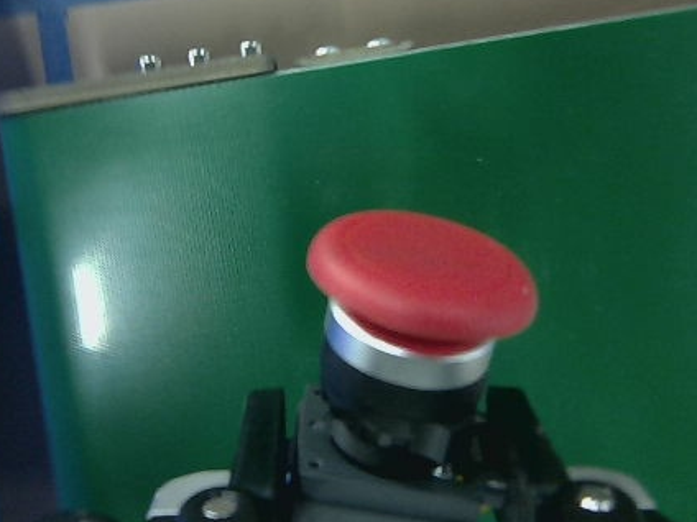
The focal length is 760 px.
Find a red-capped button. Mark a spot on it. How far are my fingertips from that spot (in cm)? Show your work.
Where the fingertips would meet: pixel (382, 435), depth ≈ 16.0 cm
Red-capped button: pixel (423, 281), depth ≈ 13.2 cm
Ahead = object depth − fingertip depth = 13.2 − 16.0 = -2.8 cm
Right of the fingertips ≈ 0.5 cm
Down from the fingertips ≈ -3.7 cm
Total distance = √(ahead² + right² + down²) = √((-2.8)² + 0.5² + (-3.7)²) = 4.7 cm
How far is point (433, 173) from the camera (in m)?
0.209
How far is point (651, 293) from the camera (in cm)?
21.0
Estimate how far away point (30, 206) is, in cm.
21.0
